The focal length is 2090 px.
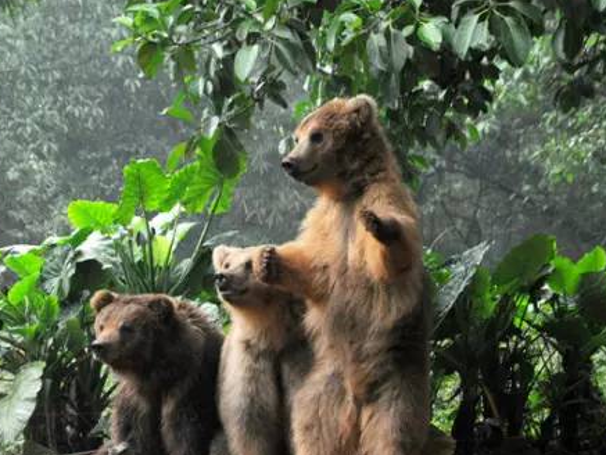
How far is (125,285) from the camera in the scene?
1307 cm

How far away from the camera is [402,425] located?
31.0 ft

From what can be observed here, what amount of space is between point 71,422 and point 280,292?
3.29 meters

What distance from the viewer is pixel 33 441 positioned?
1256 centimetres

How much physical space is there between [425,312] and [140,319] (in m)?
1.59

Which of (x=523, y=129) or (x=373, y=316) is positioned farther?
(x=523, y=129)

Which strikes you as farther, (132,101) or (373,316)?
(132,101)

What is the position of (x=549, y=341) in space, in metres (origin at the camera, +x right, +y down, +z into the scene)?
(1.74, 0.81, 14.73)

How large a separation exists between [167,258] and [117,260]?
40 cm

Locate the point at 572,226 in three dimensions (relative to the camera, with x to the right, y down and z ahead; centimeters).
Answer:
(605, -2, 4692)

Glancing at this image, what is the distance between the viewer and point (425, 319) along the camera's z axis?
9.79m

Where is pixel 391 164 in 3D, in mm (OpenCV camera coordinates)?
(426, -303, 10029)

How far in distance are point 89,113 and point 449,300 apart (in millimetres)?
28622

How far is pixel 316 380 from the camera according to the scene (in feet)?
32.5

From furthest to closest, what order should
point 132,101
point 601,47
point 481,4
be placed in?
point 132,101 > point 601,47 > point 481,4

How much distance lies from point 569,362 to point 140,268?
3.34m

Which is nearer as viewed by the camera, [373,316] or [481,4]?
[481,4]

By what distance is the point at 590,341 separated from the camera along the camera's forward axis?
14.4m

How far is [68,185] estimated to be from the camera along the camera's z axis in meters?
40.8

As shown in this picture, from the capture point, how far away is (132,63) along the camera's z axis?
140 feet

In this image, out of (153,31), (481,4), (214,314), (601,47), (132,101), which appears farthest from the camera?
(132,101)

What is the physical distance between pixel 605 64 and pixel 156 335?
445 centimetres

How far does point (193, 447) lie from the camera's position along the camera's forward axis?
1065 cm
